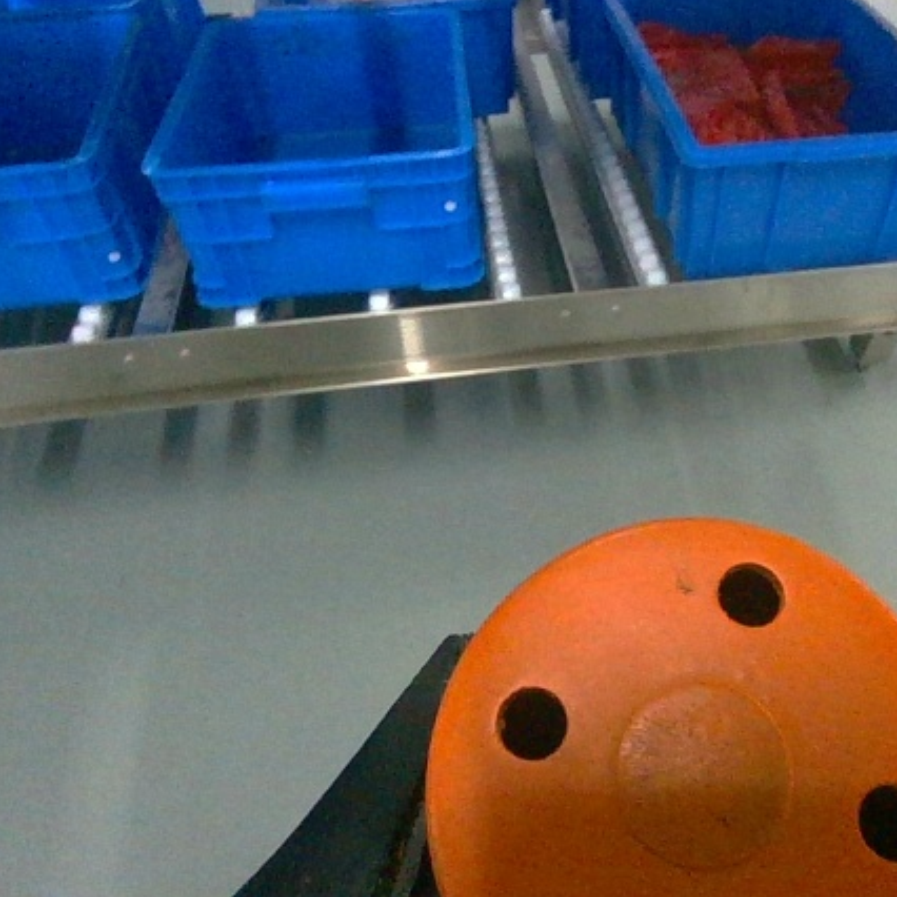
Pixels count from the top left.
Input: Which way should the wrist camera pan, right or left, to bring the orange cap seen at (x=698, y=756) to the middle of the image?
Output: right
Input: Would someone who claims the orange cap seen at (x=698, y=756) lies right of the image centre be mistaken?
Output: no
